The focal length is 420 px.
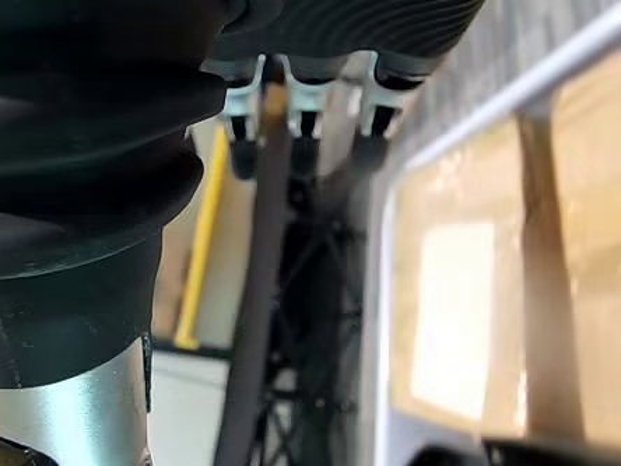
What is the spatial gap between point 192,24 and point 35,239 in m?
0.036

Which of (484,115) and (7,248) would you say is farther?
(484,115)

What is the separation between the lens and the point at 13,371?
65 mm

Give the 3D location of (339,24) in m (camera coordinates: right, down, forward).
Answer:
(0.006, -0.041, 0.084)

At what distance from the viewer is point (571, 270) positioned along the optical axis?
0.711ft

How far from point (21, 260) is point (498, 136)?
0.284 m

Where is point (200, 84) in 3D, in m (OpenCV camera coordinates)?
(-0.017, -0.023, 0.062)

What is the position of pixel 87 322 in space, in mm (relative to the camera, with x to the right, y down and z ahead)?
(-37, 15, 66)

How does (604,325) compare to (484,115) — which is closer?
(604,325)

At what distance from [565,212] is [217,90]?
211 mm

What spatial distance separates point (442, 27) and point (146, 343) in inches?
3.52

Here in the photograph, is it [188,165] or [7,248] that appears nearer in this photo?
[7,248]

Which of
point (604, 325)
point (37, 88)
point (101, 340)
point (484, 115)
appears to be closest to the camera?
point (37, 88)

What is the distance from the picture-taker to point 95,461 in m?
0.079

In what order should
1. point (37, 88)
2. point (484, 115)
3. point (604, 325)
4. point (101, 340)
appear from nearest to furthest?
point (37, 88) < point (101, 340) < point (604, 325) < point (484, 115)

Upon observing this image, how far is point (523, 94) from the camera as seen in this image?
26.8 cm

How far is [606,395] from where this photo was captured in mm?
188

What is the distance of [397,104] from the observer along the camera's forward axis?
13.3 cm

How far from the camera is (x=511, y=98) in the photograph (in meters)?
0.276

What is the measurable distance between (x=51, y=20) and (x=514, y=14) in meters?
1.225

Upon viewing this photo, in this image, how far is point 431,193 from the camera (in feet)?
1.102

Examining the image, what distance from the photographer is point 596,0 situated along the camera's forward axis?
0.848 meters
